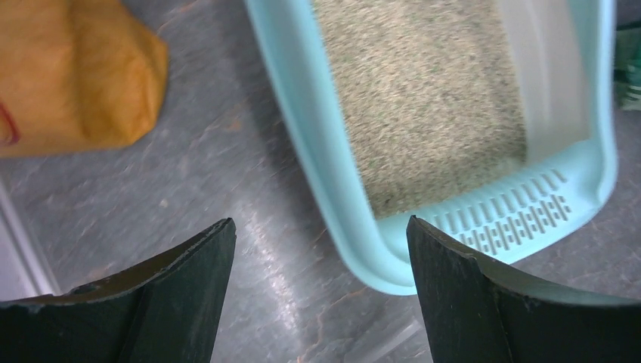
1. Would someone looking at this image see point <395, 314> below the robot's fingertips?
Yes.
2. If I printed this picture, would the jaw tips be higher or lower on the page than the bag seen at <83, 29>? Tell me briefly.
In the picture, the jaw tips appear lower than the bag seen at <83, 29>.
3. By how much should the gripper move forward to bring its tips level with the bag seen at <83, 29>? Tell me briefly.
Around 20.8 cm to go.
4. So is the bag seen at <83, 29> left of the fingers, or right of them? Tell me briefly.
Left.
